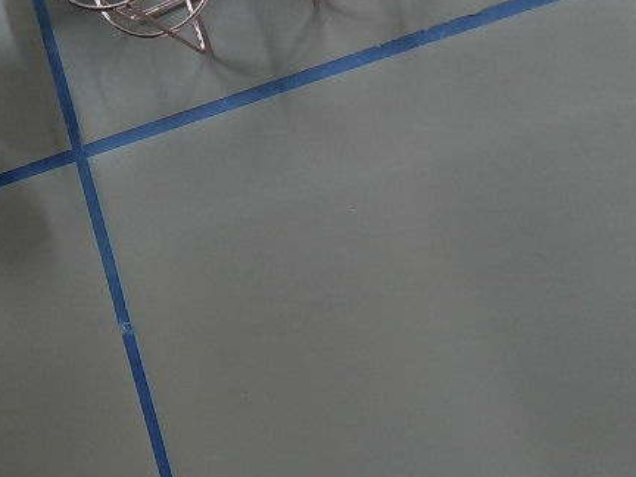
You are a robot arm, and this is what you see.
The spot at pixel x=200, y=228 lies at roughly 19 inches from the camera.
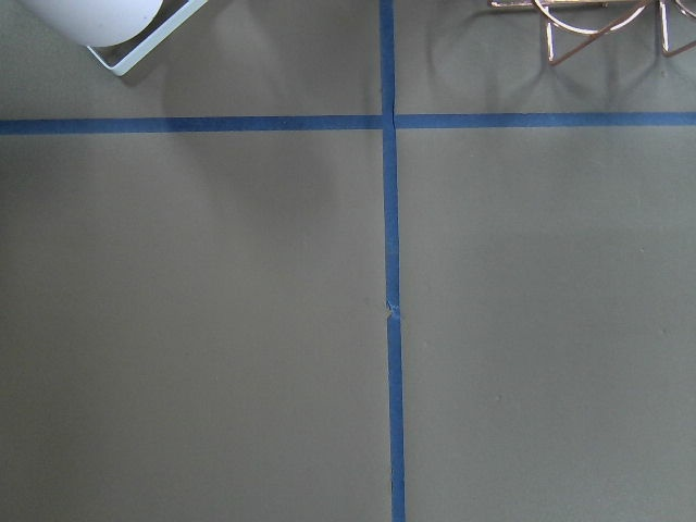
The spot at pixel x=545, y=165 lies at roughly 15 inches from the camera.
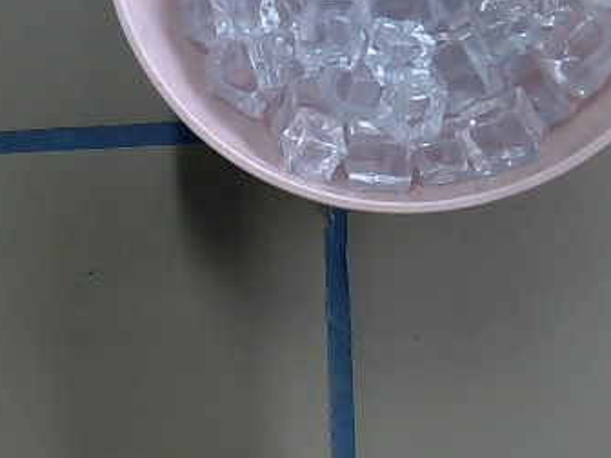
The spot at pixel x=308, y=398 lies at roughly 14 inches from the camera.
